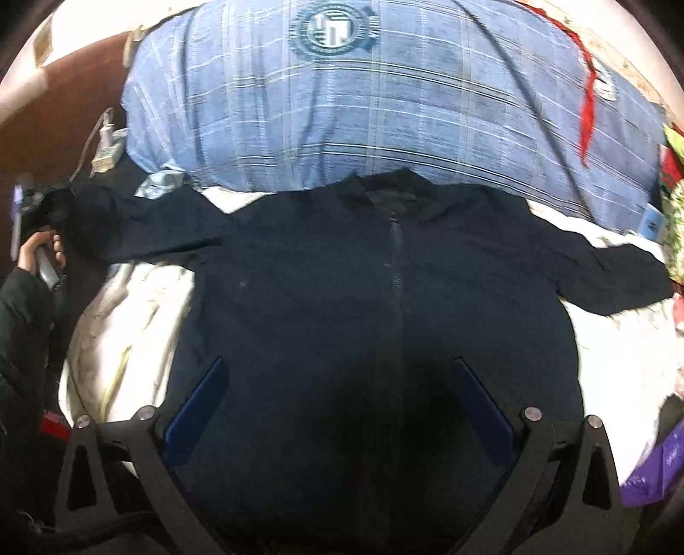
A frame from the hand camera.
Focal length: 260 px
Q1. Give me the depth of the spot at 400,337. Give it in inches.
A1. 10.3 inches.

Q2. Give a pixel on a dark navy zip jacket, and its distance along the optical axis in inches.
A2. 385,299, 11.2 inches

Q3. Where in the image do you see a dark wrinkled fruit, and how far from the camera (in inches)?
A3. No dark wrinkled fruit visible.

